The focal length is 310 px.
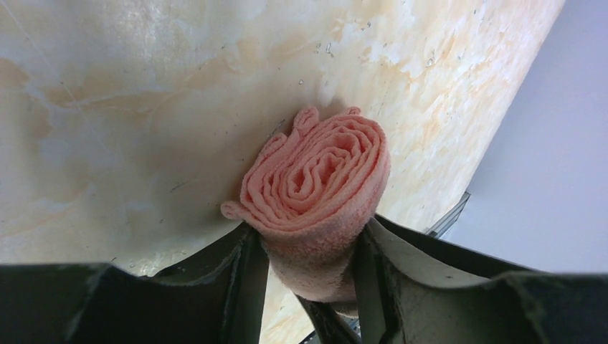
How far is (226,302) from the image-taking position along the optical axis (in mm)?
72

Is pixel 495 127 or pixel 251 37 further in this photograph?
pixel 495 127

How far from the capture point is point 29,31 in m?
0.06

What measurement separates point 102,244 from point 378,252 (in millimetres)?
85

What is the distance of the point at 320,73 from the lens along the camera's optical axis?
0.14 metres

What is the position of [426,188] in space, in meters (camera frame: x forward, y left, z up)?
(0.378, -0.144, -0.020)

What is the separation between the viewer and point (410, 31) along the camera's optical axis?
17.5cm

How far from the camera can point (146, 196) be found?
9.9 cm

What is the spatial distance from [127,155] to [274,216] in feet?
0.17

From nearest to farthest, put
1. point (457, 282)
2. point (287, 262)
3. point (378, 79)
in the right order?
point (457, 282), point (287, 262), point (378, 79)

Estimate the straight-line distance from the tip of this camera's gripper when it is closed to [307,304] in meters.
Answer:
0.04

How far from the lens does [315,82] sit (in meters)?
0.14

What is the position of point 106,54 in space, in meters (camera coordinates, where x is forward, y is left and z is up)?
(0.074, 0.049, 0.028)

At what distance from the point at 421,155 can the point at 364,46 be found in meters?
0.17

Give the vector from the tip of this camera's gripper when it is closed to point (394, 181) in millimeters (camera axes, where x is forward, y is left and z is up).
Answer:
(126, -76, 11)

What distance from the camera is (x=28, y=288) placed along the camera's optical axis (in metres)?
0.03

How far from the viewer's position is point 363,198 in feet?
0.36

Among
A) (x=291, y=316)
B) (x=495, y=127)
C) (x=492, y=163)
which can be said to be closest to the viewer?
(x=291, y=316)

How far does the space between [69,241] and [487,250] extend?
813 millimetres

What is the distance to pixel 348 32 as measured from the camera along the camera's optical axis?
136mm

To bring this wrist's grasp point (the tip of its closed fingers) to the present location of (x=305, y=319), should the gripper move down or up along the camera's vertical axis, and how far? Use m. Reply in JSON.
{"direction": "down", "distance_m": 0.111}

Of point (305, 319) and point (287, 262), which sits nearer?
point (287, 262)

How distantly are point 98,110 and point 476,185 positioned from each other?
0.76 m

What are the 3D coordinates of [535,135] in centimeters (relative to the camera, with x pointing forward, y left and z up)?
(60.7, -44.8, 7.2)

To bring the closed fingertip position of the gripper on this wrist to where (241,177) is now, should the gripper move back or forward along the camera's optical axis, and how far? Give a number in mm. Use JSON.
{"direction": "back", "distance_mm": 21}

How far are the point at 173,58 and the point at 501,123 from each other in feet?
2.32

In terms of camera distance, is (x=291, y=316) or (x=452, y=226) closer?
(x=291, y=316)
